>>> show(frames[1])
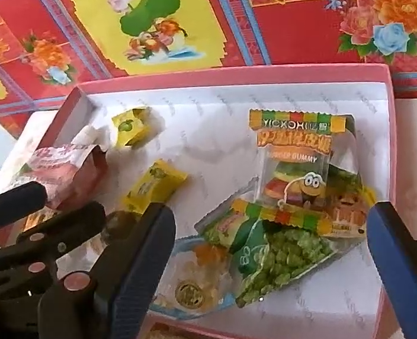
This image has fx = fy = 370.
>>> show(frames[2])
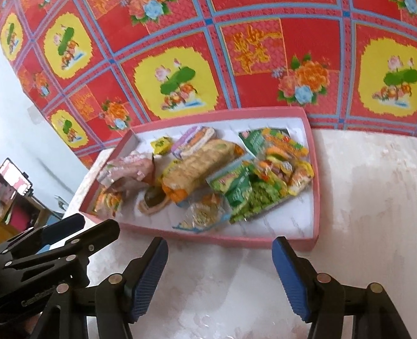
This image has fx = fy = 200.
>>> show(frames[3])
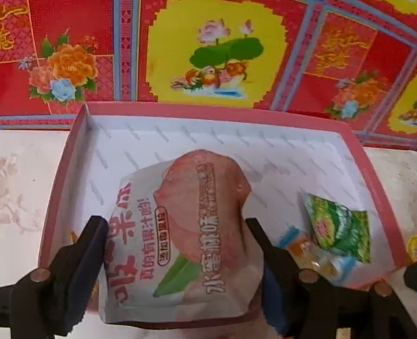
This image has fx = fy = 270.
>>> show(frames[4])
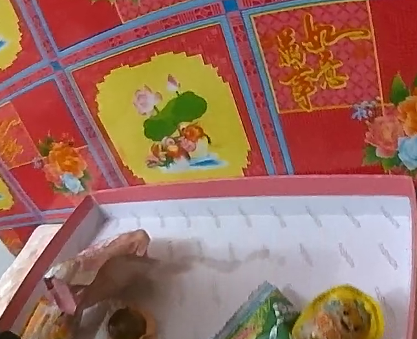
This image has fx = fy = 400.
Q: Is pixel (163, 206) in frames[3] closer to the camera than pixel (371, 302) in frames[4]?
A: Yes
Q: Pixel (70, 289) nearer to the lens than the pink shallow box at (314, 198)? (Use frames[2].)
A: Yes
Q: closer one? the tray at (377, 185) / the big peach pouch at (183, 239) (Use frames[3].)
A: The big peach pouch
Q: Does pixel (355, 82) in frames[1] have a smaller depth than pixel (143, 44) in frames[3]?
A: No
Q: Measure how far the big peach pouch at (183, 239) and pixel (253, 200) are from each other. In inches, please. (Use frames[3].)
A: Roughly 5.7 inches
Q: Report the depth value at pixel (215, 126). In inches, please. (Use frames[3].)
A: Roughly 10.3 inches
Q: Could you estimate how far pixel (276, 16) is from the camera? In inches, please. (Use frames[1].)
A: Roughly 8.1 inches
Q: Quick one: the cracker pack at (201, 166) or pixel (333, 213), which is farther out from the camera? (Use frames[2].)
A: The cracker pack at (201, 166)
